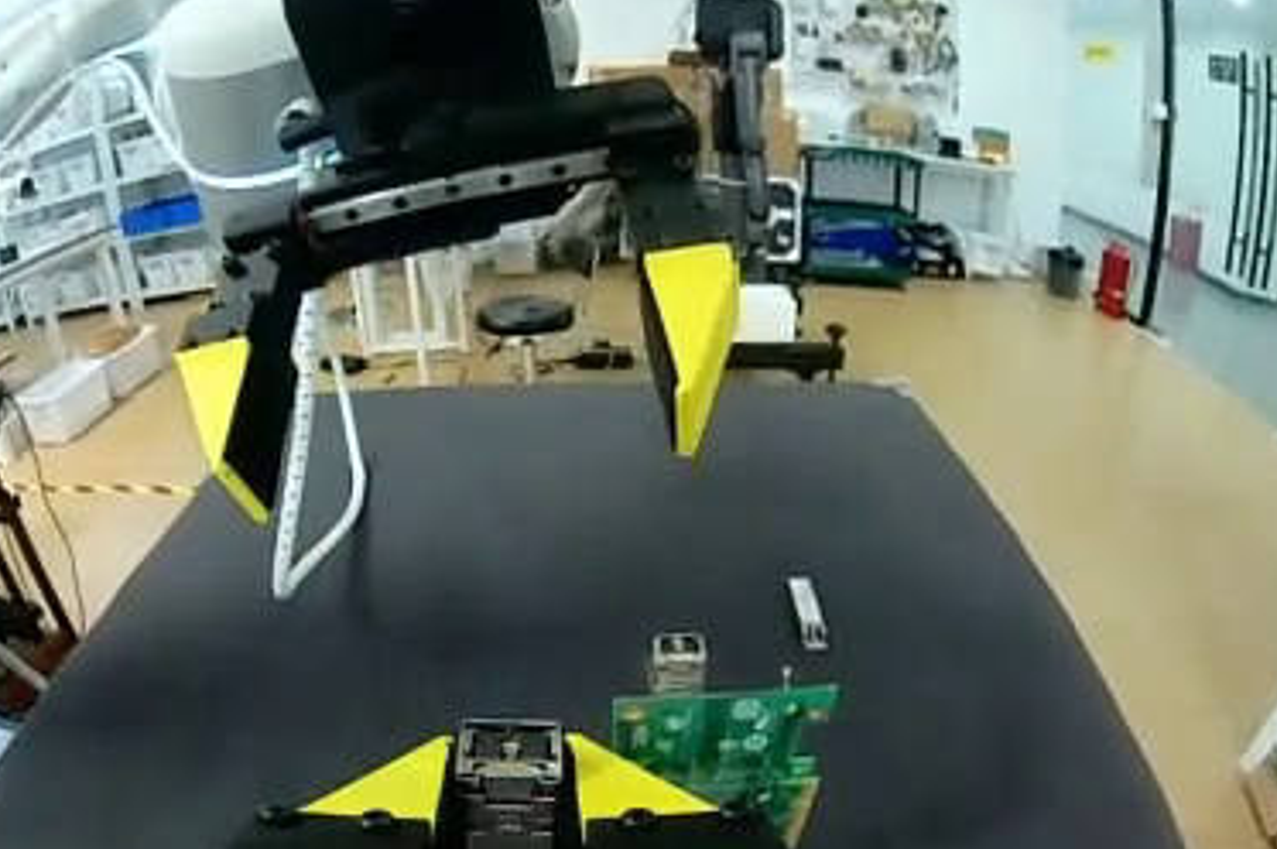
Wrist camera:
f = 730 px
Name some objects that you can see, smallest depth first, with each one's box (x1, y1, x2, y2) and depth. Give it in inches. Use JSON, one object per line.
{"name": "green circuit board", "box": [613, 685, 839, 842], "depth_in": 7.9}
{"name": "black stool", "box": [476, 294, 575, 383], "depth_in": 78.9}
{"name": "white storage bin", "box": [17, 359, 113, 445], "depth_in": 98.4}
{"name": "white storage bin", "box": [103, 325, 164, 401], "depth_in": 111.9}
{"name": "red fire extinguisher", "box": [1096, 243, 1133, 318], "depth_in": 117.8}
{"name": "black trash can", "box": [1048, 246, 1085, 301], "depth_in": 128.4}

